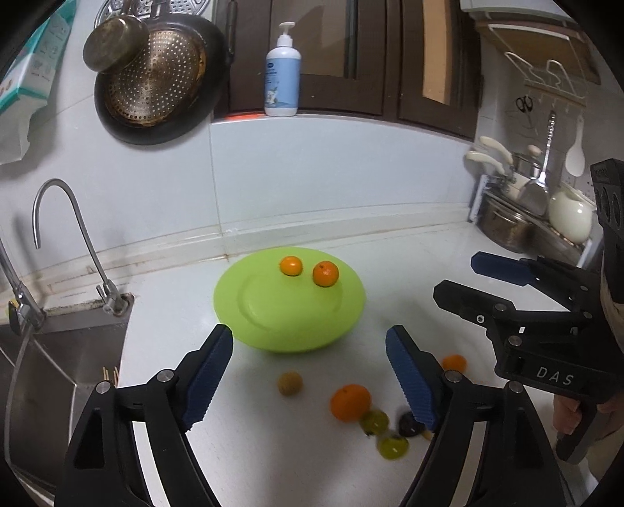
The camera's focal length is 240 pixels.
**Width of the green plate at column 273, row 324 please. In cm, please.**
The estimated width of the green plate at column 273, row 324 is 21.8 cm.

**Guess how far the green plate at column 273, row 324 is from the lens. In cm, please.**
The green plate at column 273, row 324 sits 31.0 cm from the camera.

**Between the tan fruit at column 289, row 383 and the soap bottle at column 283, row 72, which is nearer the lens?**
Comparing the soap bottle at column 283, row 72 with the tan fruit at column 289, row 383, the nearer to the camera is the tan fruit.

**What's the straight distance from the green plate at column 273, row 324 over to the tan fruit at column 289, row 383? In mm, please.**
From the green plate at column 273, row 324 to the tan fruit at column 289, row 383 it is 99 mm.

